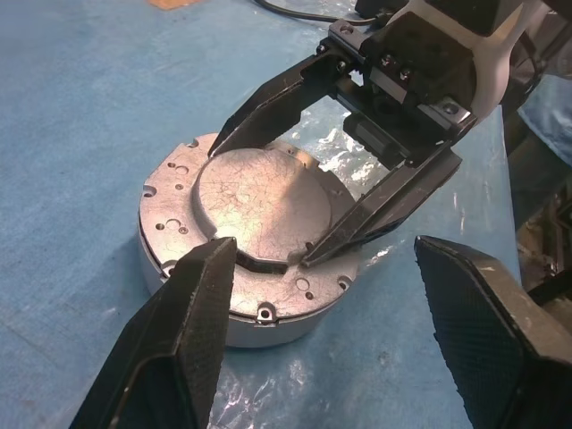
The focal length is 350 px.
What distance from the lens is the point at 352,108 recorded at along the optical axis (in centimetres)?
16.9

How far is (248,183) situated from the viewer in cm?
13.9

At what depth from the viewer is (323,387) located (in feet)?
0.475

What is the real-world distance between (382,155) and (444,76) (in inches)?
1.71

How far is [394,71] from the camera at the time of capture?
143 mm

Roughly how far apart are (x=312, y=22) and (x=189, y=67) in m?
0.205

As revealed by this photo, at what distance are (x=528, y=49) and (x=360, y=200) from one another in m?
0.099

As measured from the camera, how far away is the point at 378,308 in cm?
17.8

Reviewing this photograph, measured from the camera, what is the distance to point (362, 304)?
176 mm

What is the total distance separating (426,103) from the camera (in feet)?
0.451

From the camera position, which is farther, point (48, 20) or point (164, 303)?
point (48, 20)

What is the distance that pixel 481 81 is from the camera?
0.480 ft

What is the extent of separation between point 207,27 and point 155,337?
33.2 centimetres

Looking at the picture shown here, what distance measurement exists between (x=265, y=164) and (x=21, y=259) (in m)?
0.106

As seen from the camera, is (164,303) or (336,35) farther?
(336,35)

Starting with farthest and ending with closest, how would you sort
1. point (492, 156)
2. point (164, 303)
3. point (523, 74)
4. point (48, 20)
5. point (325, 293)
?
point (492, 156), point (48, 20), point (523, 74), point (325, 293), point (164, 303)

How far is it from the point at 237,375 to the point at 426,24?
0.535ft

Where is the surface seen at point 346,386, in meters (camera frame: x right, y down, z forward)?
(0.025, 0.071, 0.148)

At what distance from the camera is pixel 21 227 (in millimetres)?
149

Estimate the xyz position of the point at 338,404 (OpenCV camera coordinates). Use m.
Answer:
(0.021, 0.076, 0.142)

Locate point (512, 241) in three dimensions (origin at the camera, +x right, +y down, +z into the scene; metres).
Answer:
(0.164, 0.018, 0.255)

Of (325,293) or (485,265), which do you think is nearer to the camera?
(485,265)

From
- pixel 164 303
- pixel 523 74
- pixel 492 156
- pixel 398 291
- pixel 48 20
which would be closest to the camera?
pixel 164 303
